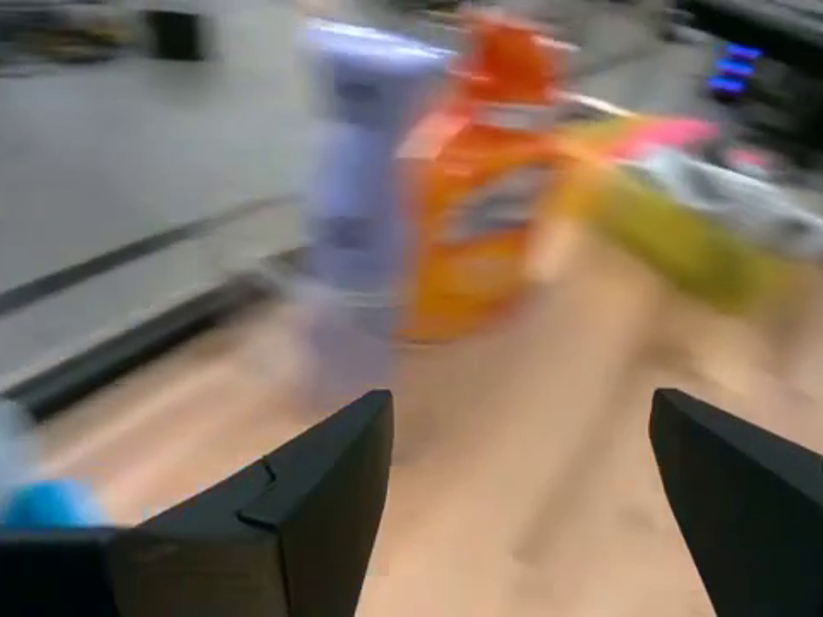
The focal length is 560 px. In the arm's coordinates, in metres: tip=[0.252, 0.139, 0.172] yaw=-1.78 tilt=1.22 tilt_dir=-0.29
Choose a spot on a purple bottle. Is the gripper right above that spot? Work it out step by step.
Purple bottle: at (354, 191)
Where the gripper would land: below the picture
Offset right in the picture ≈ -0.053 m
Offset up in the picture ≈ 0.128 m
Picture right, in the arm's axes = (cos(yaw), sin(yaw)) = (cos(-1.78), sin(-1.78)) = (-0.208, -0.978)
Picture up, in the arm's axes = (-sin(yaw), cos(yaw)) = (0.978, -0.208)
Move = offset right × picture right + offset up × picture up = -0.053 × (-0.208, -0.978) + 0.128 × (0.978, -0.208) = (0.136, 0.025) m
Goal = tip + move = (0.252, 0.139) + (0.136, 0.025) = (0.388, 0.164) m
Length of the move = √(0.136² + 0.025²) = 0.138 m
Lined up (within 0.02 m)? 0.138 ≥ 0.02, so no
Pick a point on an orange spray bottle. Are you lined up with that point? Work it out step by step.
Orange spray bottle: at (475, 172)
Where the gripper would land: below the picture
Offset right in the picture ≈ 0.001 m
Offset up in the picture ≈ 0.208 m
Picture right, in the arm's axes = (cos(yaw), sin(yaw)) = (cos(-1.78), sin(-1.78)) = (-0.208, -0.978)
Picture up, in the arm's axes = (-sin(yaw), cos(yaw)) = (0.978, -0.208)
Move = offset right × picture right + offset up × picture up = 0.001 × (-0.208, -0.978) + 0.208 × (0.978, -0.208) = (0.203, -0.044) m
Goal = tip + move = (0.252, 0.139) + (0.203, -0.044) = (0.455, 0.095) m
Length of the move = √(0.203² + (-0.044)²) = 0.208 m
Lined up (within 0.02 m)? 0.208 ≥ 0.02, so no
